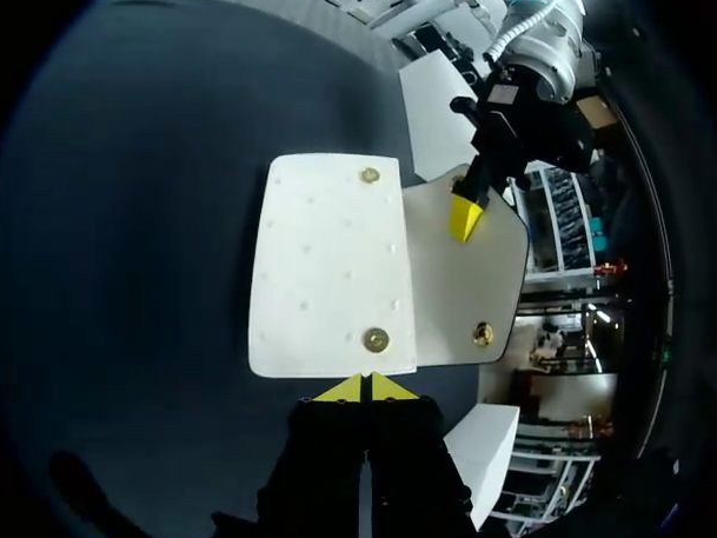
Question: Please tell me the depth of the point at (223, 372) as seen from the camera. (in cm)
Answer: Approximately 19.4 centimetres

Question: Which of the point at (537, 285) and the point at (316, 183) is at the front, depth-wise?
Answer: The point at (316, 183)

Question: Looking at this photo, would you say the point at (207, 416) is nearer to the camera than the point at (565, 183)?
Answer: Yes

Question: Next: the point at (506, 393) or the point at (390, 106), which is closer to the camera?
Answer: The point at (390, 106)

